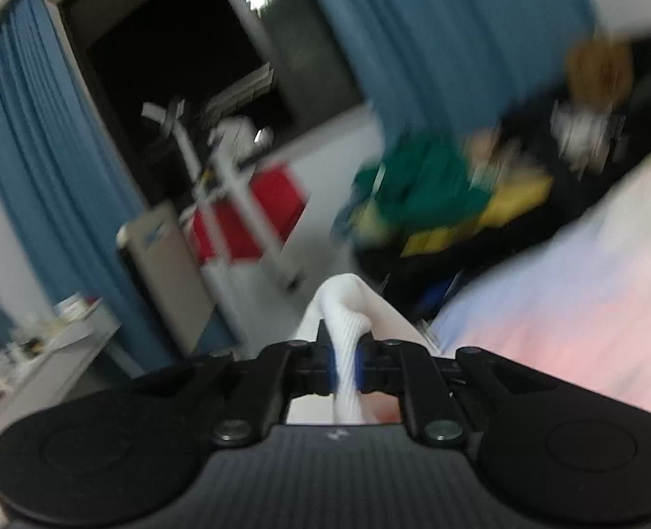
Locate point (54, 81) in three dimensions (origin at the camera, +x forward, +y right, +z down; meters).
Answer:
(1.339, -1.471, -0.944)

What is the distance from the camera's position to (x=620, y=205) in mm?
351

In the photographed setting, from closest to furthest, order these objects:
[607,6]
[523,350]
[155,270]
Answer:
1. [523,350]
2. [155,270]
3. [607,6]

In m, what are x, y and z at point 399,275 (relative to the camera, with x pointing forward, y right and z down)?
(1.064, 0.221, 0.033)

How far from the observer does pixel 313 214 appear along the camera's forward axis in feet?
5.403

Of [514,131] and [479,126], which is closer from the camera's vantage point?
[514,131]

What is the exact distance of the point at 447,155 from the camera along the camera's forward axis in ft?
3.994

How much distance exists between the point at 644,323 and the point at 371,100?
1.434m

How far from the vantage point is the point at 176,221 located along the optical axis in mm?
1101

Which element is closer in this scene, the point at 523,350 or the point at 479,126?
the point at 523,350

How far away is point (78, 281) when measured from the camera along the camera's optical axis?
170.5 cm

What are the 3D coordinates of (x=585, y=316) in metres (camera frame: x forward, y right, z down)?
(0.268, 0.238, 0.052)

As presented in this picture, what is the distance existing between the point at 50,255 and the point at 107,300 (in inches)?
18.64

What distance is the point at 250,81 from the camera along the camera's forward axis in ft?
5.443

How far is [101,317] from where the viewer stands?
1550 mm

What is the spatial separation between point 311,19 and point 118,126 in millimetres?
1191

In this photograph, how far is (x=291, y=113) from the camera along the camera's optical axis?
66.62 inches

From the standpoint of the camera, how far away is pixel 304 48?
5.046ft

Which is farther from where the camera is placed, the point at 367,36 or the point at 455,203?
the point at 367,36

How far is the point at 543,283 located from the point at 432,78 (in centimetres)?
138.8

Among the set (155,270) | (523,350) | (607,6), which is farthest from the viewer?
(607,6)

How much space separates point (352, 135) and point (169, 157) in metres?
1.091

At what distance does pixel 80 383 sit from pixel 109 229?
0.893m
